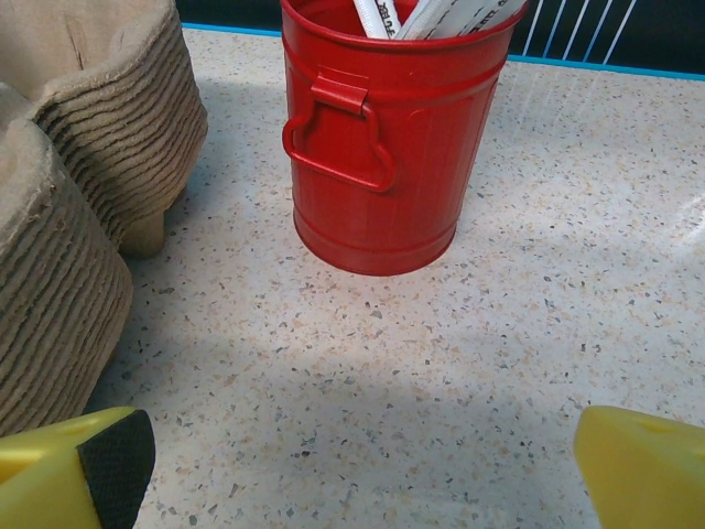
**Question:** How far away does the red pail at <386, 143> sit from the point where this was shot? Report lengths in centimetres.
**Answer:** The red pail at <386, 143> sits about 15.4 cm away.

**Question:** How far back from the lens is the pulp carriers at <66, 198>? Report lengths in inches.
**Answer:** Roughly 4.5 in.

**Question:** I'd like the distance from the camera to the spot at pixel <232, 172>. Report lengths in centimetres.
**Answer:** Roughly 26.5 cm.

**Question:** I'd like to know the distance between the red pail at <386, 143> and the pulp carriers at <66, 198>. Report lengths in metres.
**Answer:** That's roughly 0.100 m.

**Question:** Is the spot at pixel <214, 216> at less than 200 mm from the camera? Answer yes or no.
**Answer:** no

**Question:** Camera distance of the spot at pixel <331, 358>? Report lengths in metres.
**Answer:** About 0.187 m from the camera.

